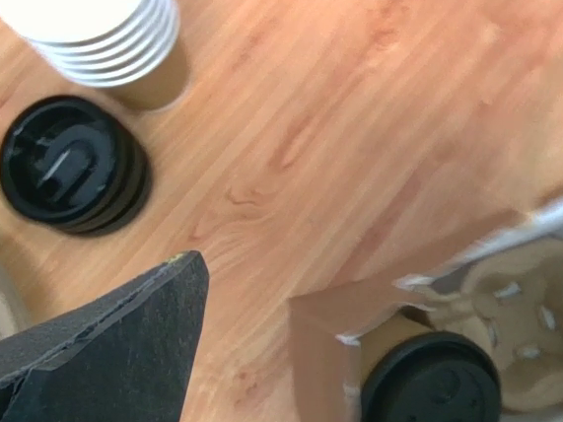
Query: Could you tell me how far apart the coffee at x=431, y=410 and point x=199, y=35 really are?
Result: 0.353 m.
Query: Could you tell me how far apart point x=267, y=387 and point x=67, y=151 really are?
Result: 0.219 m.
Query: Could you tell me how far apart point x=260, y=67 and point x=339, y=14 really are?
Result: 0.080 m.
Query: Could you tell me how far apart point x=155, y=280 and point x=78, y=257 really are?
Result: 0.405 m.
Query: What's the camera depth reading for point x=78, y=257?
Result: 0.512 m.
